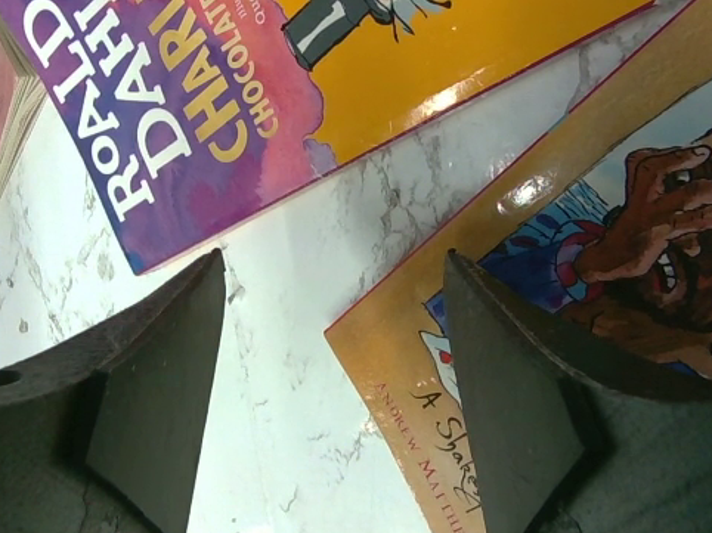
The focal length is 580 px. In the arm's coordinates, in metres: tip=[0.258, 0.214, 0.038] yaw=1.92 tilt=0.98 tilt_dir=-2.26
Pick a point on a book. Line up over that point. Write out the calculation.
Book: at (237, 15)
Going straight down, the gripper lands at: (389, 252)
Error right in the image ≈ -0.040 m
Error up in the image ≈ 0.071 m
Image right, in the arm's axes = (cos(yaw), sin(yaw)) = (cos(1.92), sin(1.92)) = (-0.342, 0.940)
Image up, in the arm's axes = (-sin(yaw), cos(yaw)) = (-0.940, -0.342)
Move = error right * image right + error up * image up = -0.040 * (-0.342, 0.940) + 0.071 * (-0.940, -0.342) = (-0.053, -0.062) m
New position = tip + move = (0.258, 0.214) + (-0.053, -0.062) = (0.205, 0.152) m
Distance to move = sqrt((-0.053)^2 + (-0.062)^2) = 0.082 m
Lined up already (within 0.02 m)? 0.082 >= 0.02, so no
